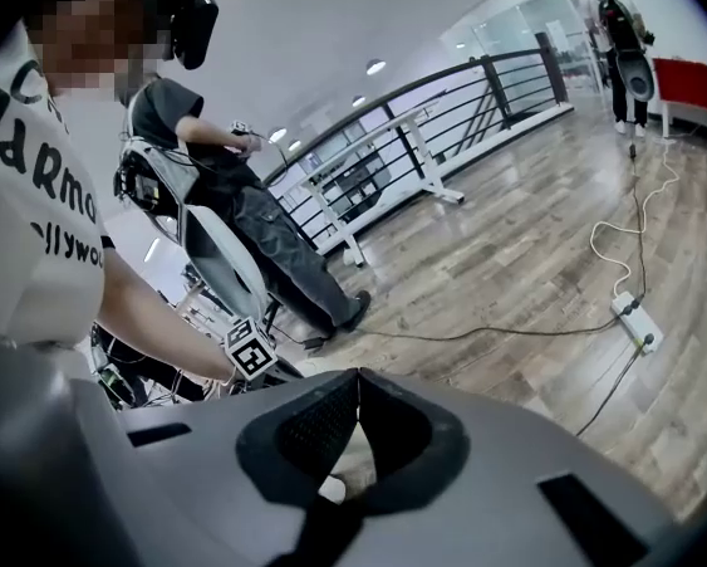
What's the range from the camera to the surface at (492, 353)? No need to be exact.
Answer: 57 cm
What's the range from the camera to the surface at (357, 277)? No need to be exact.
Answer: 143 cm
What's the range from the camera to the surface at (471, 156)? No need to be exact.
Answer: 161 cm
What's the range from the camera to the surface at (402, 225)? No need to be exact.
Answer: 157 cm
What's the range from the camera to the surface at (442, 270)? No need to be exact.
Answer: 97 cm
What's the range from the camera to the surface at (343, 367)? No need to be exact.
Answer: 93 cm
